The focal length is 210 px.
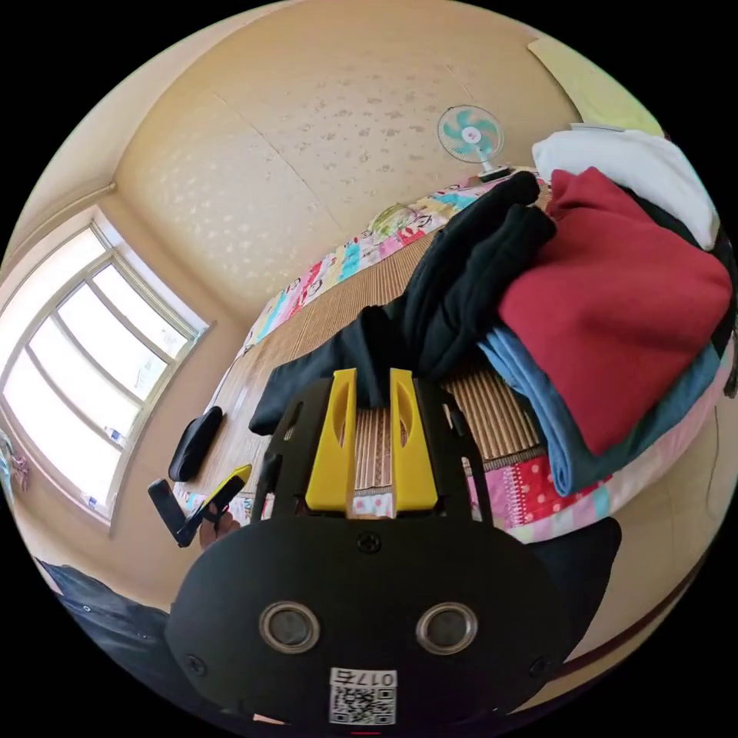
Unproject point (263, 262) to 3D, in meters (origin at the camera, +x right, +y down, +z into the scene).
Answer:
(-0.899, -0.996, 1.573)

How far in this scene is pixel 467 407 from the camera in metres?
0.26

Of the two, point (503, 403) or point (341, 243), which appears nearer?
point (503, 403)

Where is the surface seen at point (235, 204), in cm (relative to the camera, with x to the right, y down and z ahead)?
(-104.2, -136.5, 117.3)

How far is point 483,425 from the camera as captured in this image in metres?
0.24

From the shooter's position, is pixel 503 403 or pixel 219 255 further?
pixel 219 255

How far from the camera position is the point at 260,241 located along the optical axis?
56.31 inches

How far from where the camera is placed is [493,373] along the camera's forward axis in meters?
0.27

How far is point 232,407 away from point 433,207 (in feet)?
4.80

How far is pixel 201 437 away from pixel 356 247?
1.36m

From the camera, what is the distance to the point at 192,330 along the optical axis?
169.2 cm

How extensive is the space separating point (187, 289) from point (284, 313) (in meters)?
1.34

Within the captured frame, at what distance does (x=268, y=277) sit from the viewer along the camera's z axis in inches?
66.30

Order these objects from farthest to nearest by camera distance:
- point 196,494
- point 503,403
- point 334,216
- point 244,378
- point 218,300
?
point 218,300 → point 334,216 → point 244,378 → point 196,494 → point 503,403

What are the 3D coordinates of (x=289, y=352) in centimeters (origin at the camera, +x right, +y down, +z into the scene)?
(-29.3, -9.8, 77.1)

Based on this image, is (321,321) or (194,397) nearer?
(321,321)

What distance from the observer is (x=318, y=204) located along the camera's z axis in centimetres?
124.4

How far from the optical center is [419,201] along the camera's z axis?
1.17 metres

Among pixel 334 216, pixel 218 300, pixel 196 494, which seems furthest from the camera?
pixel 218 300

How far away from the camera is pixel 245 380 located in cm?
91.5

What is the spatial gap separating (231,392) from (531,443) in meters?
1.16

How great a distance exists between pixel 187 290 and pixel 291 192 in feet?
4.37

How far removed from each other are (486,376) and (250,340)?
1475 millimetres
